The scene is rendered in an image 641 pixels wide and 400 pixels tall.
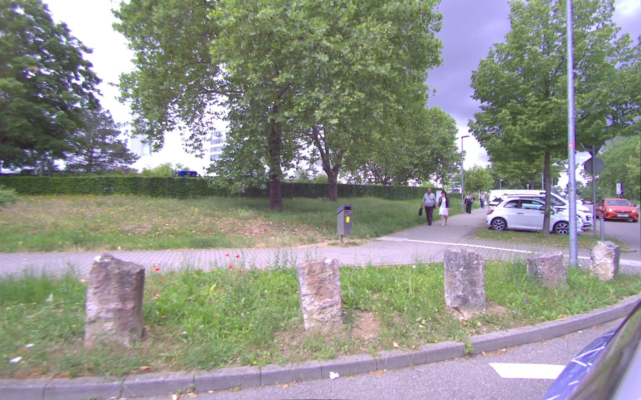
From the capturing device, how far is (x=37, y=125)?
76.4ft

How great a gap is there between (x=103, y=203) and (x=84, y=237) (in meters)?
6.84

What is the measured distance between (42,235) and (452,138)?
1421 inches

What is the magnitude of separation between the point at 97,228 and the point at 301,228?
6169 mm

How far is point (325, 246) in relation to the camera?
9293 millimetres

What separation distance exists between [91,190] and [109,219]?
13937 millimetres

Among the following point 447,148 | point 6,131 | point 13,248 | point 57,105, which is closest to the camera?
point 13,248

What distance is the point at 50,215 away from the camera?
10141 mm

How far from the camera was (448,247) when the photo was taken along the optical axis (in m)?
9.18

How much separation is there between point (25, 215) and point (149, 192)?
44.3ft

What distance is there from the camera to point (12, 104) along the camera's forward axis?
19.3m

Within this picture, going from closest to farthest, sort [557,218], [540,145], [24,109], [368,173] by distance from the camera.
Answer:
[540,145] < [557,218] < [24,109] < [368,173]

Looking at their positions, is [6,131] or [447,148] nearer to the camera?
[6,131]

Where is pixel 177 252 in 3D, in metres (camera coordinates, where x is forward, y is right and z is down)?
(7.67, -3.22, 1.26)

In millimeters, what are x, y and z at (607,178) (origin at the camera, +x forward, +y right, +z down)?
(70252, 61803, -3546)

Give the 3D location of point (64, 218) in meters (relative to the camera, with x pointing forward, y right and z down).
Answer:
(9.92, -7.52, 0.64)

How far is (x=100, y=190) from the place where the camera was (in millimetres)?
21247

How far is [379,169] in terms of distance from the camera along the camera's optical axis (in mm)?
49321

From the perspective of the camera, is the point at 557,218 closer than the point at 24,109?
Yes

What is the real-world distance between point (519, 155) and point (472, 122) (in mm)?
1910

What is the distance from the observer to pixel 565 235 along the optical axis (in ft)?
38.5

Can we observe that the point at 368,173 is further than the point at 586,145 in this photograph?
Yes

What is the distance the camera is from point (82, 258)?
6.63 metres
